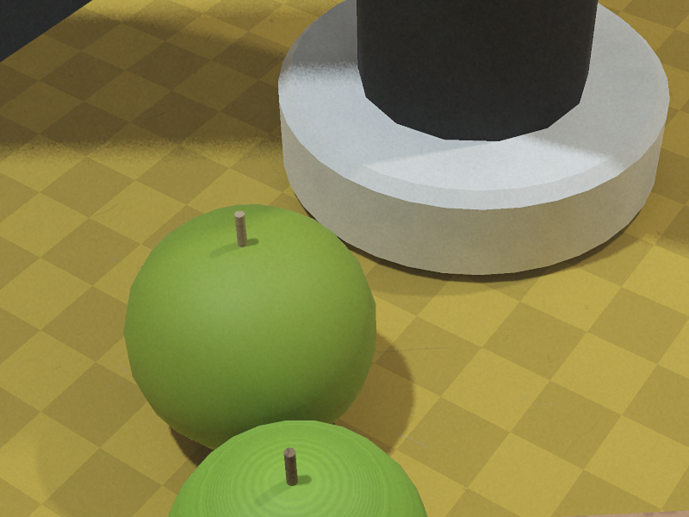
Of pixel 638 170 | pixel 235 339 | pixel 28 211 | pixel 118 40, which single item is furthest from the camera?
pixel 118 40

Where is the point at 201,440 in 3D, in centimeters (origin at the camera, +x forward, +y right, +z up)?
(33.7, -3.7, -4.7)

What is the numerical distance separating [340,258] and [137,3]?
0.227m

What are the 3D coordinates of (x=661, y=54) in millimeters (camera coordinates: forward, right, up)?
(490, 119, 77)

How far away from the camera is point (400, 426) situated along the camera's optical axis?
14.37 inches

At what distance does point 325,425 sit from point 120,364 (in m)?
0.103

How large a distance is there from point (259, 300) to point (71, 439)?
0.082m

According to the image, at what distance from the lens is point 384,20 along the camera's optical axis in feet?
1.268

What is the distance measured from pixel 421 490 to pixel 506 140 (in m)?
0.115

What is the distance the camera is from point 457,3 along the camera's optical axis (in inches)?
14.42

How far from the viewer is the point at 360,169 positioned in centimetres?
39.3

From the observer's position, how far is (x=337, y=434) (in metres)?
0.296

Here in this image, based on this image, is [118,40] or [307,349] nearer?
[307,349]

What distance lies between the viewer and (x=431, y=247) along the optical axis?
0.397 metres

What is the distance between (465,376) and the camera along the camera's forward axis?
0.378m

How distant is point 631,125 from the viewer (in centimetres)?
40.4

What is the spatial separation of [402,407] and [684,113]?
0.169 meters

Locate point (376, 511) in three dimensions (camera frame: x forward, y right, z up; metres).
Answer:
(0.281, 0.007, -0.055)

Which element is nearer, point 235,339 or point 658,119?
point 235,339

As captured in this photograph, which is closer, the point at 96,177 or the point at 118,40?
the point at 96,177

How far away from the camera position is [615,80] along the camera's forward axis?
1.379ft

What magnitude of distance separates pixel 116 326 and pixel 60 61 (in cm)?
14.3

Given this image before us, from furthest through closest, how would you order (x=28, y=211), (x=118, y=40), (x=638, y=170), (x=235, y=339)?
(x=118, y=40), (x=28, y=211), (x=638, y=170), (x=235, y=339)
